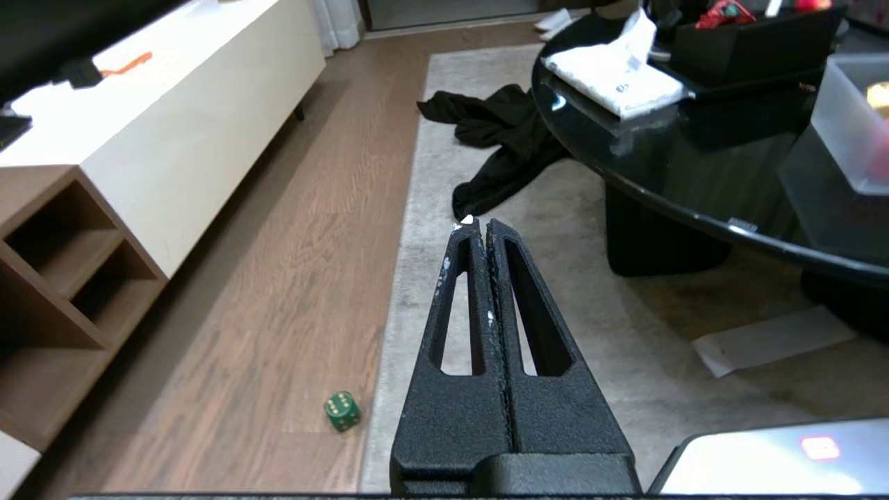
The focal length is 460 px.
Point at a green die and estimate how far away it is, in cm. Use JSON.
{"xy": [341, 410], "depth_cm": 76.6}
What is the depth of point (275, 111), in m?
1.393
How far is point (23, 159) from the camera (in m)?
0.752
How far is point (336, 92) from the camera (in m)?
1.835
